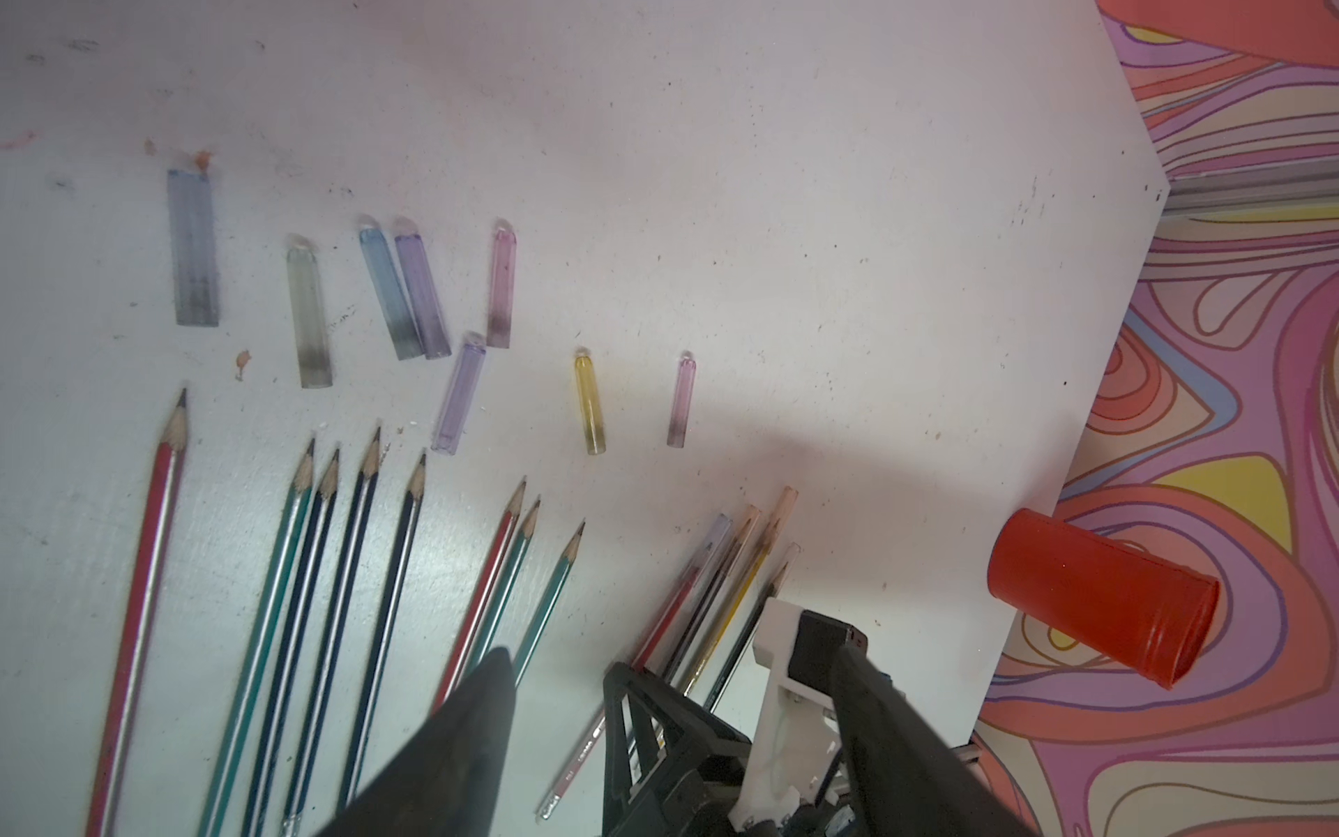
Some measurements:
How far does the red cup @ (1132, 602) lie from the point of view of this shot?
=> 42.5 cm
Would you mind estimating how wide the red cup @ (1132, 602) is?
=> 9.7 cm
